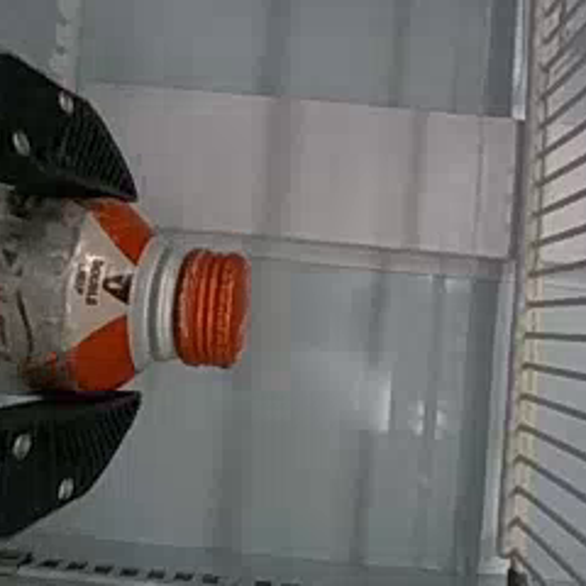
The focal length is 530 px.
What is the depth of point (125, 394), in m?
0.16
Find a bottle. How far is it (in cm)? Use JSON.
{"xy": [32, 294], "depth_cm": 14.0}
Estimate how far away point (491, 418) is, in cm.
31.2
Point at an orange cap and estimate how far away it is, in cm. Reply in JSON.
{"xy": [211, 303], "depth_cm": 15.6}
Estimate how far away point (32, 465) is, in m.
0.12
